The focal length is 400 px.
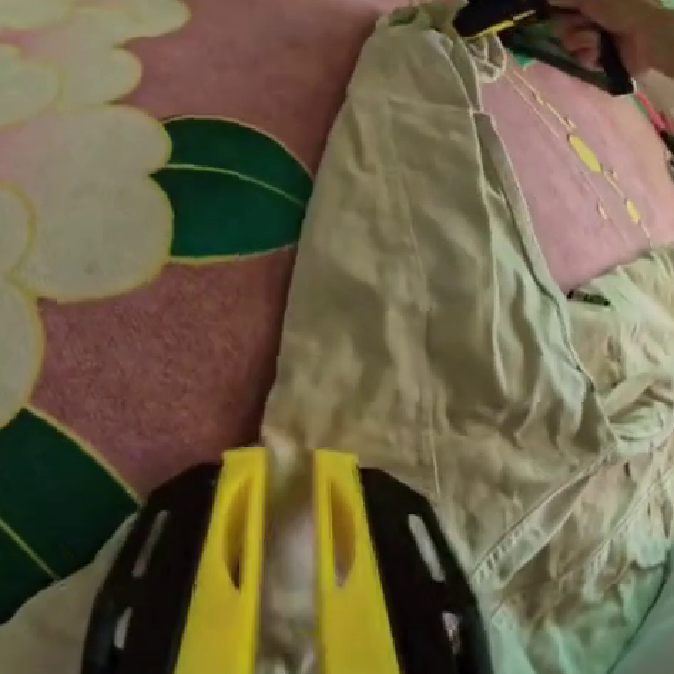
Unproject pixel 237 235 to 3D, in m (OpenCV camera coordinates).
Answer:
(-0.052, -0.057, 0.217)

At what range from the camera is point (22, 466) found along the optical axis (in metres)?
0.14

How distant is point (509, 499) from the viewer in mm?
194

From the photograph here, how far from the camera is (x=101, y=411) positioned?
16.1 centimetres

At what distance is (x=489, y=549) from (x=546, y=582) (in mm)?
71

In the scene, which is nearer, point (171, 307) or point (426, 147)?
point (171, 307)

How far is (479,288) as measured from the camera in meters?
0.20

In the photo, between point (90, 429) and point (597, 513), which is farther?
point (597, 513)

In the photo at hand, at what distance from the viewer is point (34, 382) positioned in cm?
15.3

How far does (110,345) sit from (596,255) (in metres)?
0.43

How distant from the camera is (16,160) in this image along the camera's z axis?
187 mm

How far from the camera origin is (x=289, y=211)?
23.6 cm

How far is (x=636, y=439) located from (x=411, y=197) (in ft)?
0.70

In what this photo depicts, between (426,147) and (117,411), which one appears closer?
(117,411)

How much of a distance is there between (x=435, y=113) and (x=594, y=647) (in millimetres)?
380

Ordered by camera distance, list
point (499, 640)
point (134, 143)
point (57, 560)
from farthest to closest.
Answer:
point (134, 143) → point (499, 640) → point (57, 560)

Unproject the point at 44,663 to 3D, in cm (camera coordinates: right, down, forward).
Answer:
(-11.3, 11.6, 9.1)

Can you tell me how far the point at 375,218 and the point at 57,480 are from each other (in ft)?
0.68

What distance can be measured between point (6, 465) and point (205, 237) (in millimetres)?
151

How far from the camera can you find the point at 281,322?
208 mm

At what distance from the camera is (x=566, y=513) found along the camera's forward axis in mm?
207

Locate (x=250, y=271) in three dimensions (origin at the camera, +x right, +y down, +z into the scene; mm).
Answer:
(-45, -36, 212)

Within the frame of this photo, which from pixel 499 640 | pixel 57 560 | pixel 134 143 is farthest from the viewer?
pixel 134 143
